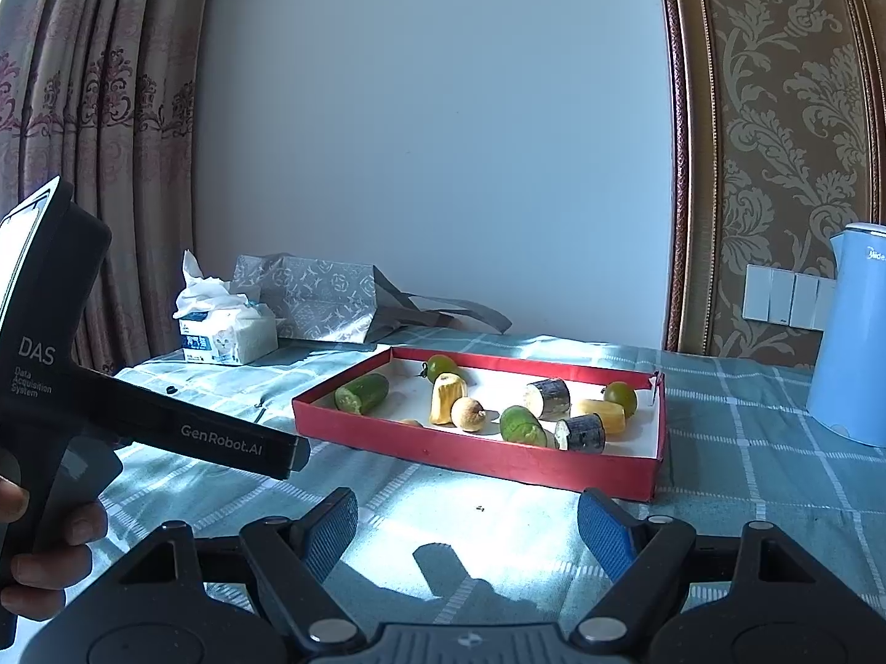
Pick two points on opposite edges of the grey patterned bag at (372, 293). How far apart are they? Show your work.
Real span: about 10.7 cm
Edge pixels: (366, 342), (376, 267)
Span in pixels = sqrt((376 - 366)^2 + (342 - 267)^2) = 76 px
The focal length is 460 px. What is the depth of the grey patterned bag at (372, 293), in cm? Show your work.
Depth = focal length * real span / span in pixels = 460 * 10.7 / 76 = 64.8 cm
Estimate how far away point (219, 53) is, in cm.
93.2
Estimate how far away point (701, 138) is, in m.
0.576
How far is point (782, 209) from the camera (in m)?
0.569
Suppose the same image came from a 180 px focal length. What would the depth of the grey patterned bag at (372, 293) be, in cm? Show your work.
Depth = focal length * real span / span in pixels = 180 * 10.7 / 76 = 25.3 cm
